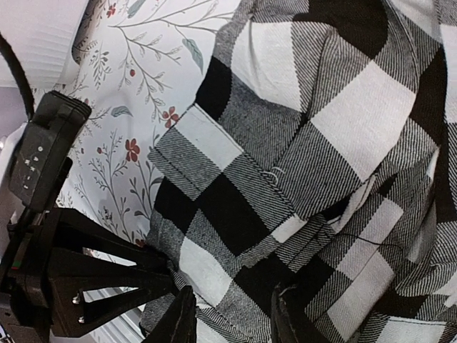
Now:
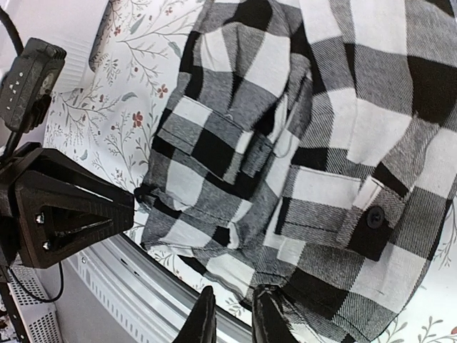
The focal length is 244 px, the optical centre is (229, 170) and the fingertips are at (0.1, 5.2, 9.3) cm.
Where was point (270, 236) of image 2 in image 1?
out of view
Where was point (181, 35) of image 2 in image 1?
[204, 30]
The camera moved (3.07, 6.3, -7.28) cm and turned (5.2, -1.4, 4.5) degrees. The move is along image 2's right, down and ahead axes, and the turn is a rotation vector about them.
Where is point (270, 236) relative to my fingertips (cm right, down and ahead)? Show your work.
In image 1: out of view, so can't triangulate
Depth ≈ 14.3 cm
Right of the camera = (x − centre x) × depth / focal length = (270 − 229) × 14.3 / 244 = 2.4 cm
Down from the camera = (y − centre y) × depth / focal length = (236 − 170) × 14.3 / 244 = 3.9 cm
From the fingertips = (right, down, depth) − fingertips = (2.4, 3.9, 14.3) − (0.1, 5.2, 9.3) = (2.3, -1.3, 5.0) cm
If I closed now, would that point be between the fingertips? no
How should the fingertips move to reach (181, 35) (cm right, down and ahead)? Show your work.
In image 1: (204, 30)
Lens distortion: too large to triangulate
Depth ≈ 22.4 cm
Right of the camera ≈ -5.0 cm
Down from the camera ≈ -14.0 cm
From the fingertips = (right, down, depth) − fingertips = (-5.0, -14.0, 22.4) − (0.1, 5.2, 9.3) = (-5.1, -19.2, 13.1) cm
If I closed now, would that point be between the fingertips? no
